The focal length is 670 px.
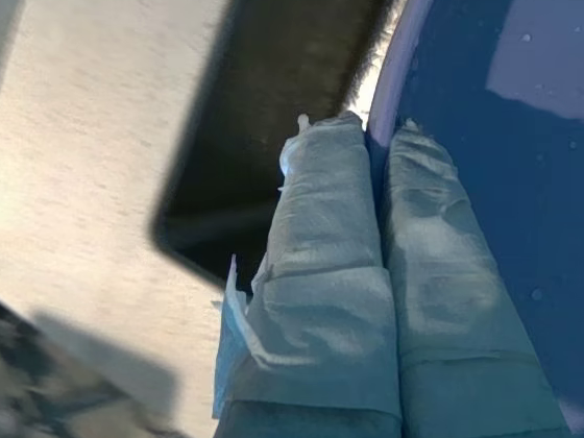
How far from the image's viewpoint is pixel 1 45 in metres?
0.47

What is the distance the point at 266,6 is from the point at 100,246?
19.4 cm

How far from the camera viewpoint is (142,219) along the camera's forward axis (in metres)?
0.44

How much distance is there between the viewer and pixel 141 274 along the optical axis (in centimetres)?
44.4

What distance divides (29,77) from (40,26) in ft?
0.12

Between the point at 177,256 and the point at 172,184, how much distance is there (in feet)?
0.15

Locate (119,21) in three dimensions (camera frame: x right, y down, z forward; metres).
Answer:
(-0.112, -0.129, 0.432)

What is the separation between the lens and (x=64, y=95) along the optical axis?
1.502ft

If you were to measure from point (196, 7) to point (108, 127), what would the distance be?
0.10m

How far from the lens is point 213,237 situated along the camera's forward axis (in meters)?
0.46

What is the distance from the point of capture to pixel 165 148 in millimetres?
427

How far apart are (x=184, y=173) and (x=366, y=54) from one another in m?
0.23

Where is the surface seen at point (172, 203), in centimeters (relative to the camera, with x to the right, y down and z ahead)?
(-7.8, -1.0, 44.1)

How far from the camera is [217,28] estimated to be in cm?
40.4

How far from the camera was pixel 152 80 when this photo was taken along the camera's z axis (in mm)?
425

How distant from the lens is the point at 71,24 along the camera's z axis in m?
0.45

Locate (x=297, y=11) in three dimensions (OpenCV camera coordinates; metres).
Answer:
(0.004, -0.146, 0.465)

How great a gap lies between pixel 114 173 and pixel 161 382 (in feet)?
0.46
